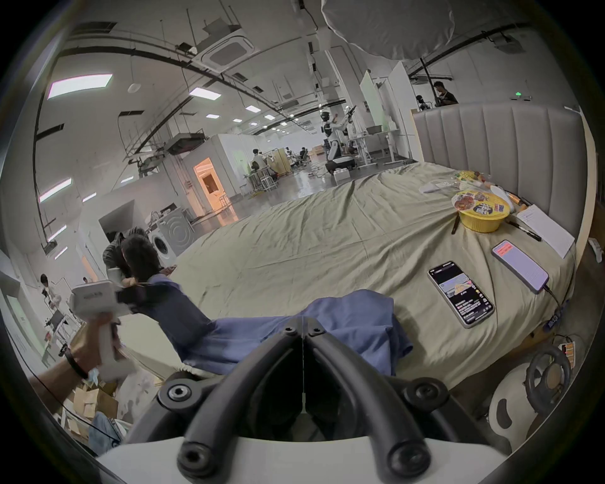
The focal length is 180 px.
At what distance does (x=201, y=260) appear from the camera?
2.894 feet

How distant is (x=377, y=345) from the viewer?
188 mm

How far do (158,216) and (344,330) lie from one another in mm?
3194

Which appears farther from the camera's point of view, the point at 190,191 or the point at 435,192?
the point at 190,191

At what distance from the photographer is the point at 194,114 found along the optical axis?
537.2 centimetres

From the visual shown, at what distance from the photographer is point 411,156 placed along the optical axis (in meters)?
2.856

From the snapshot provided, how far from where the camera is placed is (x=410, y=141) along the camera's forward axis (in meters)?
2.627

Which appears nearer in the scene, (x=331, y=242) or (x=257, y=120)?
(x=331, y=242)

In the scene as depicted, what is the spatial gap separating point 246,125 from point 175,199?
4502 millimetres

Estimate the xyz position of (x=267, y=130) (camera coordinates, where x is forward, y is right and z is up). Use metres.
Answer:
(6.513, -1.463, 4.697)

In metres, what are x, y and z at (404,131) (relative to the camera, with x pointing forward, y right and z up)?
(2.685, 1.974, 2.161)

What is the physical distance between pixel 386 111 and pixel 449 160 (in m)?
3.325

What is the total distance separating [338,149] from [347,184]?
3.447 meters

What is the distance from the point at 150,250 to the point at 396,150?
15.809 feet

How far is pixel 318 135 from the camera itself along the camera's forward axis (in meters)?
6.355

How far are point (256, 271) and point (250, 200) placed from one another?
5358 millimetres

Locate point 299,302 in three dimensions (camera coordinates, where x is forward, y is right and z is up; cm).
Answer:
(38.6, -0.7, -13.6)

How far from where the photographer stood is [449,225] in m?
0.393

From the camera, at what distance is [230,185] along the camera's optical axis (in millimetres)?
6771

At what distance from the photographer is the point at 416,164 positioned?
3.167 feet

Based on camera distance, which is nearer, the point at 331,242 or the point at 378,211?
the point at 331,242

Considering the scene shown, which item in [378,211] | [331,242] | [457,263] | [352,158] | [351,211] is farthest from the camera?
[352,158]

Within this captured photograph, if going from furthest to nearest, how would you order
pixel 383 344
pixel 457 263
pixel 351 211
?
pixel 351 211 > pixel 457 263 > pixel 383 344
